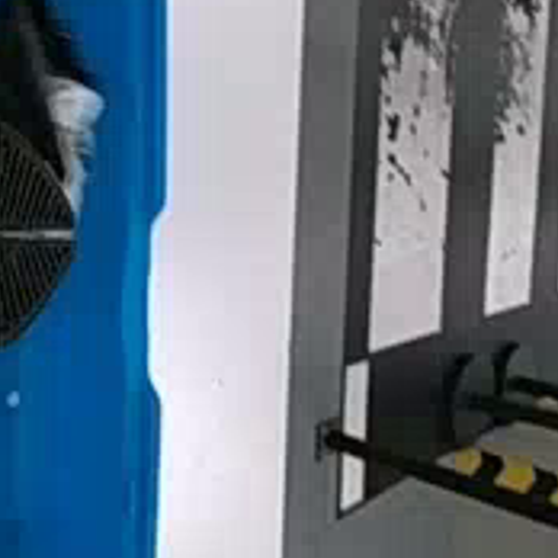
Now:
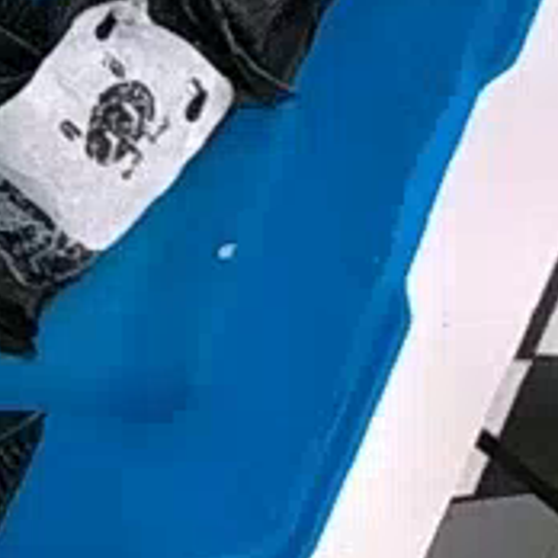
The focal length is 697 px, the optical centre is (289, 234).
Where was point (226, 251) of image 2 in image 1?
[12, 399]
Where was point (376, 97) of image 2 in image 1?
[82, 253]
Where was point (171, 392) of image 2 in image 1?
[5, 525]
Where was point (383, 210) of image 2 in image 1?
[112, 332]
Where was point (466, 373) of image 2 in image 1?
[254, 411]
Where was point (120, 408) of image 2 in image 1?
out of view
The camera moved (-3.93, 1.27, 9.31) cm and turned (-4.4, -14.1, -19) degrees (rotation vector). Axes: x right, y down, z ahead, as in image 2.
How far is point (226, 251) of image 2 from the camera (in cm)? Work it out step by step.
In image 1: (12, 399)
Lens distortion: small
With the camera's turn undone = (12, 399) rotated by (4.4, 14.1, 19) degrees = (169, 271)
Shift in x = 169 - 226 = -57 px
Pixels from centre = 169 - 289 = -120 px
Depth = (focal length × move right - pixels from centre × move ahead) / shift = (697 × (-3.93) - (-120) × 9.31) / (-57) = (-2739.21 - (-1117.2)) / (-57) = -1622.01 / (-57) = 28.5 cm
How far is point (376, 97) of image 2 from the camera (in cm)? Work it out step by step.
In image 1: (82, 253)
Lens distortion: small
With the camera's turn undone = (82, 253) rotated by (4.4, 14.1, 19) degrees = (269, 162)
Shift in x = 269 - 376 = -107 px
Pixels from centre = 269 - 289 = -20 px
Depth = (focal length × move right - pixels from centre × move ahead) / shift = (697 × (-3.93) - (-20) × 9.31) / (-107) = (-2739.21 - (-186.2)) / (-107) = -2553.01 / (-107) = 23.9 cm
